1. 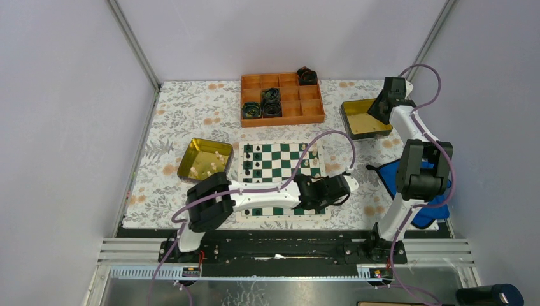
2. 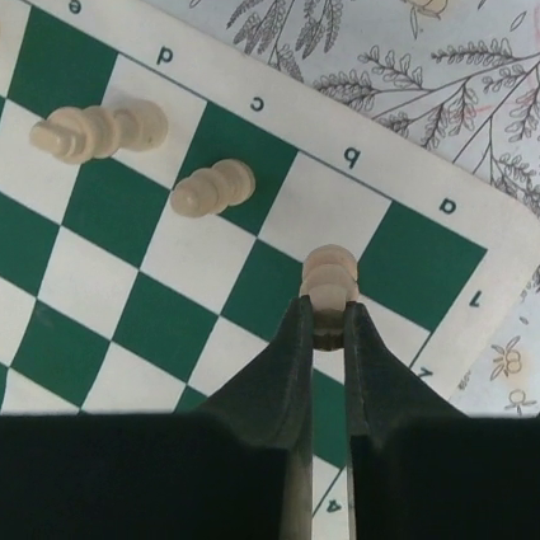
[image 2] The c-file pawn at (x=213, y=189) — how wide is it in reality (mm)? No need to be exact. 15 mm
